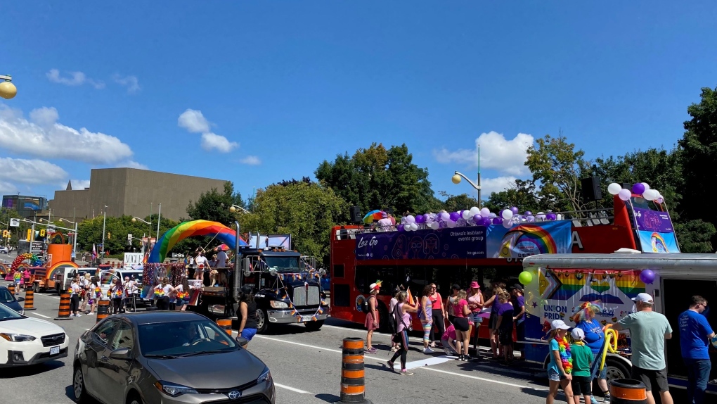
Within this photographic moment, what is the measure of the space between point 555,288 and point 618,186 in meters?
3.07

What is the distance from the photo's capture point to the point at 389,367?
10.8 meters

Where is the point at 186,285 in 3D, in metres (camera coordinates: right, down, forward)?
(-6.72, 3.26, 20.05)

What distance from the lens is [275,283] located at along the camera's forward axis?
16578 millimetres

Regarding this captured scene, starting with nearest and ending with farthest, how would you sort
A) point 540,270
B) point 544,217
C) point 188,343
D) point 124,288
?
point 188,343, point 540,270, point 544,217, point 124,288

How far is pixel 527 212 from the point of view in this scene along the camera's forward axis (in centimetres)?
1435

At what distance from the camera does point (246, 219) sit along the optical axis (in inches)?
1687

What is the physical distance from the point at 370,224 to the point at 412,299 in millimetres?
6027

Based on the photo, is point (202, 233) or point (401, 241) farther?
point (202, 233)

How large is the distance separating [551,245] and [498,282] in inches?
66.2

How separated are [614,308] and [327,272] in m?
35.0

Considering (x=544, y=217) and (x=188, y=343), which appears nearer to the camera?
(x=188, y=343)

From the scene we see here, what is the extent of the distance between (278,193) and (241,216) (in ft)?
30.2

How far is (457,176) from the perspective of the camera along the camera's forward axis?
21000mm

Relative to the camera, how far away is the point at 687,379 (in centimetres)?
805

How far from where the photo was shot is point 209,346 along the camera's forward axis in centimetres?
688

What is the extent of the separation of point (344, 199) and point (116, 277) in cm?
2403

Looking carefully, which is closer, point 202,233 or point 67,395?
point 67,395

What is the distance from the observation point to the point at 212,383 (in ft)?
18.9

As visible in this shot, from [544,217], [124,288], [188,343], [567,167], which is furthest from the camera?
[567,167]

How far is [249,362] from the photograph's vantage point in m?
6.54

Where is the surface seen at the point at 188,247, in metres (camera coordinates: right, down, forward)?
(-21.83, 5.81, 65.62)

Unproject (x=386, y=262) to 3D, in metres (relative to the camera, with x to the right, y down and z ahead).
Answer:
(0.96, 2.02, 17.20)
